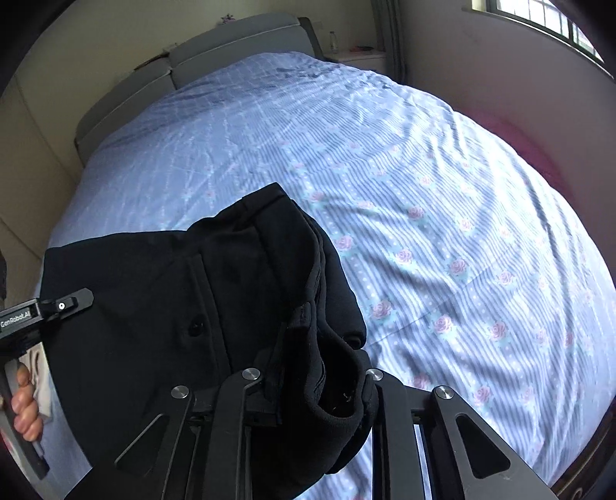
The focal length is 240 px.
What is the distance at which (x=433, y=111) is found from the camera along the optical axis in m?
0.41

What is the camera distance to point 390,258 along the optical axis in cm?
24.4

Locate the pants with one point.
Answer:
[173, 289]

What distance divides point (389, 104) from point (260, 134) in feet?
1.02

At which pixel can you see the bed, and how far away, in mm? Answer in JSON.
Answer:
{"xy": [423, 192], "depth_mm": 283}

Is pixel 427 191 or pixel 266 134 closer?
pixel 427 191

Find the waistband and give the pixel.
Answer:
(330, 384)

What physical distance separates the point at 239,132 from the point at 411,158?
1.259 feet

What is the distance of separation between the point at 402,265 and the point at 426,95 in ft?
1.88

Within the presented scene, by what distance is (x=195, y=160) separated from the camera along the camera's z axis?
444mm

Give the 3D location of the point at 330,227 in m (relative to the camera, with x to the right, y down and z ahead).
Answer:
(0.023, -0.042, 0.279)

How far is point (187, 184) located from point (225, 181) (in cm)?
9.5

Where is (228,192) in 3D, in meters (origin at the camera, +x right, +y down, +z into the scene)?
(-0.131, -0.113, 0.353)

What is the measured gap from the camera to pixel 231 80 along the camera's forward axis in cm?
81.8

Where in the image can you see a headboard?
(231,49)

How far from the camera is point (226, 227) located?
0.740ft

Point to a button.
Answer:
(194, 326)

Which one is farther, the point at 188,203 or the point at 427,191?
the point at 188,203

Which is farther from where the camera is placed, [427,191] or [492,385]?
[427,191]

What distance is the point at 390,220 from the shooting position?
10.62 inches

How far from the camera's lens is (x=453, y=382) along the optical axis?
0.17 meters

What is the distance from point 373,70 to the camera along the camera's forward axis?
1280 mm
